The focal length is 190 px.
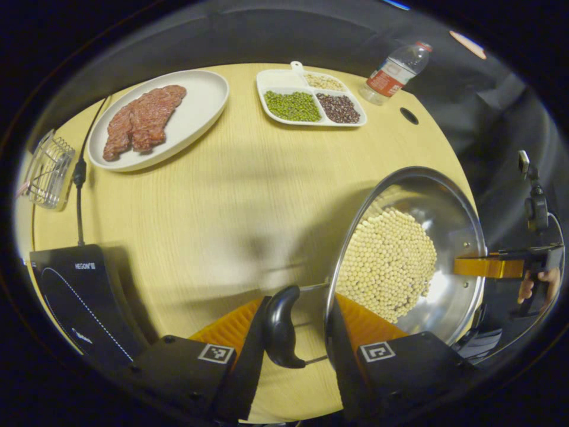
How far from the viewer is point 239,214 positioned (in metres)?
0.179

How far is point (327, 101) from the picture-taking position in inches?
9.37

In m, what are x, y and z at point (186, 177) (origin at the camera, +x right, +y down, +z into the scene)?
(-0.102, -0.042, 0.176)

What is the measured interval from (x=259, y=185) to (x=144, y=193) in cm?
12.8

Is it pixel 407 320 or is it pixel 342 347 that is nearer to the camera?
pixel 342 347

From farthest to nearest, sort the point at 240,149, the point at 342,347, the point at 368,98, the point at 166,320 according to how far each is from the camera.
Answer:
1. the point at 368,98
2. the point at 240,149
3. the point at 166,320
4. the point at 342,347

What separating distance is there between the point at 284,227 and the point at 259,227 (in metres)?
0.025

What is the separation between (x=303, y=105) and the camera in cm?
22.3

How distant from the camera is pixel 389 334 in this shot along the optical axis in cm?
7.1

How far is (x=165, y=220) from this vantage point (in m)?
0.161

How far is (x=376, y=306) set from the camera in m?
0.181

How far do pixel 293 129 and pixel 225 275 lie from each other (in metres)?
0.206

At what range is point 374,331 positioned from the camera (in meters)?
0.079

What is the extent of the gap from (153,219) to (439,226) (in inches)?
14.11

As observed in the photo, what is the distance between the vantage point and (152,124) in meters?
0.154

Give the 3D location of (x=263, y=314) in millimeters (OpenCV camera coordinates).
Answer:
(-15, 79, 113)

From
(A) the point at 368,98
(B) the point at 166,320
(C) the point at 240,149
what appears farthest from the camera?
(A) the point at 368,98

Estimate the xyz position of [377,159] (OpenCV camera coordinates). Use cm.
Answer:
(13.2, -8.8, 23.9)

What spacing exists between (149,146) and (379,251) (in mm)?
297

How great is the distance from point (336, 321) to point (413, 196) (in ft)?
0.623

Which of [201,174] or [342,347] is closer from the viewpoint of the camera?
[342,347]

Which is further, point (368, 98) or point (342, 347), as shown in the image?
point (368, 98)

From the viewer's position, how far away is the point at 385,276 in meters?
0.195
